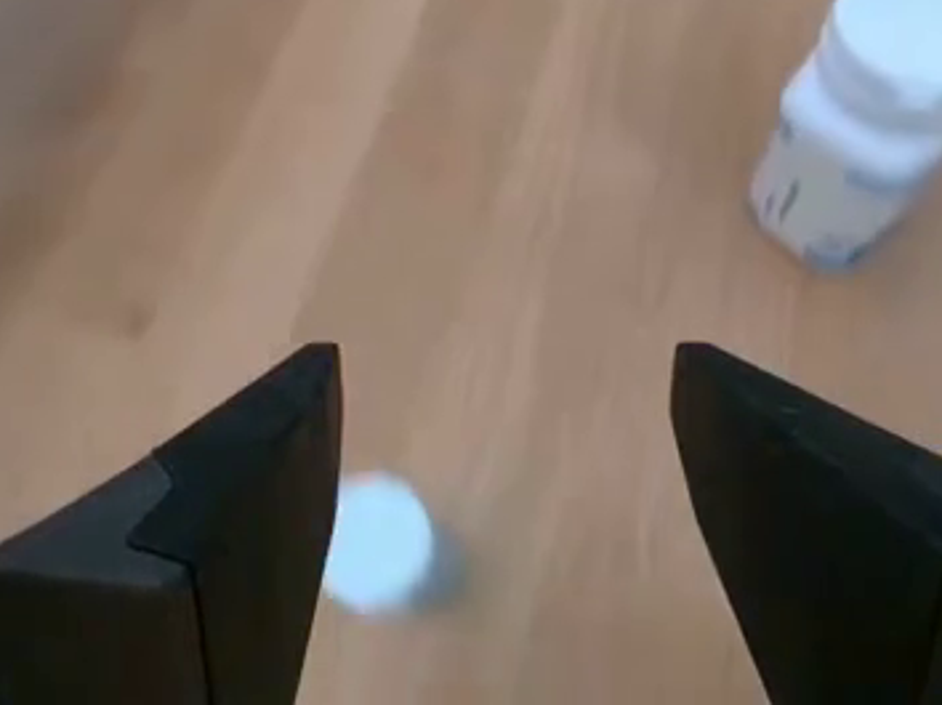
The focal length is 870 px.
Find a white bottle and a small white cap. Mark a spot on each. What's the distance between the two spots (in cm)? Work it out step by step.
White bottle: at (890, 94), depth ≈ 18.3 cm
Small white cap: at (373, 541), depth ≈ 17.8 cm
Gap across the image ≈ 14.4 cm
Depth gap = 18.3 − 17.8 = 0.5 cm
Distance = √(gap across the image² + depth gap²) = √(14.4² + 0.5²) = 14.4 cm
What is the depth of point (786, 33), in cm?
28.1
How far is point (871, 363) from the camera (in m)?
0.23
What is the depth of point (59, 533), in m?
0.06
